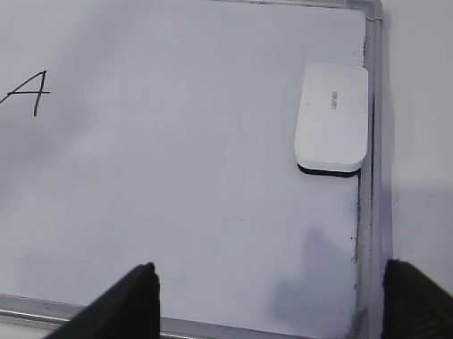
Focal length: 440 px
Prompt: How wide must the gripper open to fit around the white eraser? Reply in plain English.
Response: 2.4 inches, roughly.

